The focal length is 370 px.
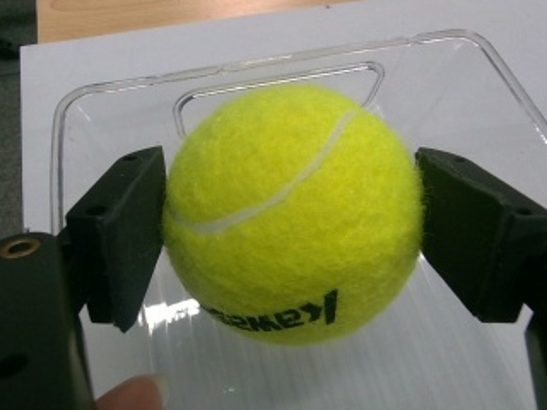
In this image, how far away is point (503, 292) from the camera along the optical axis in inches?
3.22

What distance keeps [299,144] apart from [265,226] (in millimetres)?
19

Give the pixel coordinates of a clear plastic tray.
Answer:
(493, 94)

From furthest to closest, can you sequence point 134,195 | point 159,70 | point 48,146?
point 159,70, point 48,146, point 134,195

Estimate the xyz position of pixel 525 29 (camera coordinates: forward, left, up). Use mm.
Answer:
(265, -178, 124)

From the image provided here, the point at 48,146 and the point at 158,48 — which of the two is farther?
the point at 158,48

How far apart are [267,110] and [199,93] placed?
5.9cm

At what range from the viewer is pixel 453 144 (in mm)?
217

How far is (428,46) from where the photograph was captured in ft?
0.490

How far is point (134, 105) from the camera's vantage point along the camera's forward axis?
13.5 cm

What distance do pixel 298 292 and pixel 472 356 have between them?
0.130m

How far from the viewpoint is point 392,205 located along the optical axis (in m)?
0.087

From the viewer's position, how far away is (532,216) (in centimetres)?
7.5

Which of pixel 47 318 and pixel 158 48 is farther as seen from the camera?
pixel 158 48

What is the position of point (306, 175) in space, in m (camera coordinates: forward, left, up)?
(0.080, -0.007, 0.006)

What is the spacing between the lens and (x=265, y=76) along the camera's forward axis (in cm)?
13.7

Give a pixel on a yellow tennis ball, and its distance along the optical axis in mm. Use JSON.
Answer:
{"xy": [291, 212], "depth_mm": 79}

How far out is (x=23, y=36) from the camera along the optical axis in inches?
43.89

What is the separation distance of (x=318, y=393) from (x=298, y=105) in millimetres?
125
